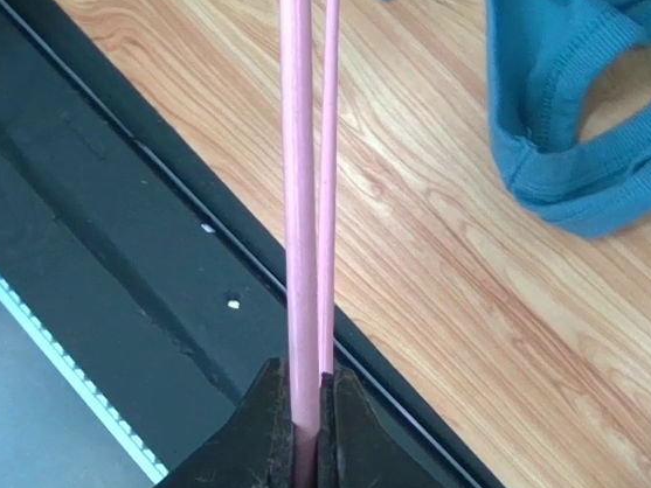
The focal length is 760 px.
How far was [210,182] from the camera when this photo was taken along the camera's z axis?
0.420 m

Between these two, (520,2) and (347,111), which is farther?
(347,111)

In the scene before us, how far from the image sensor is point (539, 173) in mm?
340

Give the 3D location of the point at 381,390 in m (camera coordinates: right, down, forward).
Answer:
(0.029, 0.075, 0.384)

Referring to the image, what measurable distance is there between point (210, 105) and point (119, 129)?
0.198 ft

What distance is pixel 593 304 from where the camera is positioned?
0.351 m

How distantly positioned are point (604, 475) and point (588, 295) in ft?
0.276

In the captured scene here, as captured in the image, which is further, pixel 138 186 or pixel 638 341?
pixel 138 186

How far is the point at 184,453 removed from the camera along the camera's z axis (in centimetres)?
41.4

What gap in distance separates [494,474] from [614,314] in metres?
0.096

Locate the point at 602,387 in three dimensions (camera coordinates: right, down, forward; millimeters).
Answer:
(129, 67, 348)

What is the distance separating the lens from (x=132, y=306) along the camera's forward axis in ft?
1.404

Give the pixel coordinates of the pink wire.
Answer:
(305, 146)

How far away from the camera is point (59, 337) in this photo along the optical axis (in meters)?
0.444

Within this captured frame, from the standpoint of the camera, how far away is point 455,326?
37.2cm

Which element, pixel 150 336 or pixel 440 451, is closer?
pixel 440 451

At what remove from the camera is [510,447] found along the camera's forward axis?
361 millimetres

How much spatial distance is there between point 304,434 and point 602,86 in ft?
0.983
